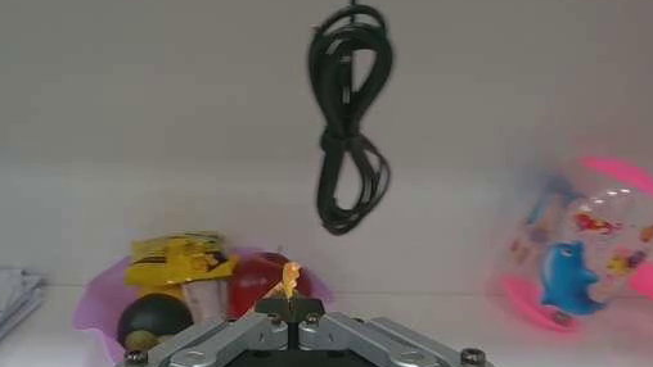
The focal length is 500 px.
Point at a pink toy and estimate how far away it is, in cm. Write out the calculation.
Position in the image: (589, 235)
Opposite edges: (580, 159), (592, 312)
Apparent span = sqrt((592 - 580)**2 + (312 - 159)**2) = 153 px
Actual span ~ 15.0 cm
Depth = focal length * actual span / apparent span = 500 * 15.0 / 153 = 49.0 cm
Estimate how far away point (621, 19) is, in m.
0.477
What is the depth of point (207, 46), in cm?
48.5
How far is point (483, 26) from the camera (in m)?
0.479
